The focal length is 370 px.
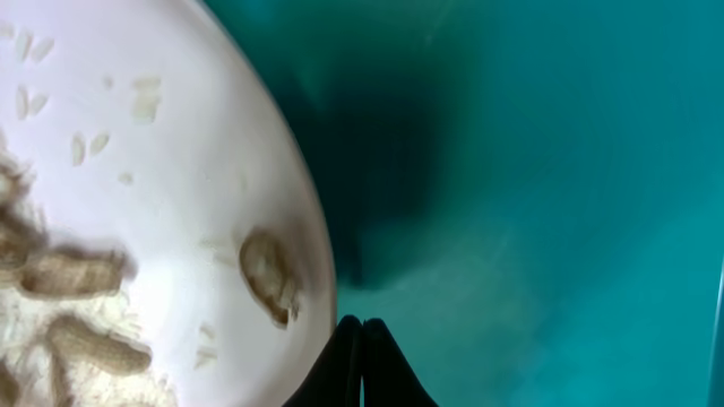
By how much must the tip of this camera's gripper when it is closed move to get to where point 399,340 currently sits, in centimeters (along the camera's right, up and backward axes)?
(1.2, -0.8, -1.7)

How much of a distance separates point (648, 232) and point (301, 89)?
98 mm

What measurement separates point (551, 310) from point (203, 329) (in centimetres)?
9.9

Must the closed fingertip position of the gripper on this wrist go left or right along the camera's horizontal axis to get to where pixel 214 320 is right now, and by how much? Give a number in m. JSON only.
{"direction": "left", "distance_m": 0.040}

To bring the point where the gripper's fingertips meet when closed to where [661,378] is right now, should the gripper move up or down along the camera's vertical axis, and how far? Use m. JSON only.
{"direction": "down", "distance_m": 0.020}

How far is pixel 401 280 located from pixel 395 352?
0.03 meters

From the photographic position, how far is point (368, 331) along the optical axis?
0.275 feet

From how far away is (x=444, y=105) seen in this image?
0.09 meters

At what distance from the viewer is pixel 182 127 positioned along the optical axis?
0.09 m

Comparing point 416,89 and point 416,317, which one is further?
point 416,317

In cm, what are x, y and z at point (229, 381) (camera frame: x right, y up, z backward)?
(-3.8, -5.0, -10.4)

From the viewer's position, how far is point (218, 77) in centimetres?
8.6

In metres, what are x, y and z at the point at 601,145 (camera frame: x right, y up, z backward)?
(0.059, 0.015, -0.090)

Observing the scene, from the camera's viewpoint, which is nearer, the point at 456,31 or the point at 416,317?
the point at 456,31

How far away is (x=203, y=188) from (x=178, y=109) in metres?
0.02

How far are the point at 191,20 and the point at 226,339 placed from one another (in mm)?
82

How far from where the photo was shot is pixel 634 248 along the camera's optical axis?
99 millimetres

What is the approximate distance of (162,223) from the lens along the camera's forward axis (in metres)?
0.09

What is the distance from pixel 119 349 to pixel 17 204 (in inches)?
1.81

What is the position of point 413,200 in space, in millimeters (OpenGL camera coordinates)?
(13, 1, -97)

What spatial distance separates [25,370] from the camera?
10.3 centimetres

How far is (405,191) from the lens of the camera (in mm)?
97

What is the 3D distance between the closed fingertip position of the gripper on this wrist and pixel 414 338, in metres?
0.03

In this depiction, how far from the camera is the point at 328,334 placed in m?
0.10
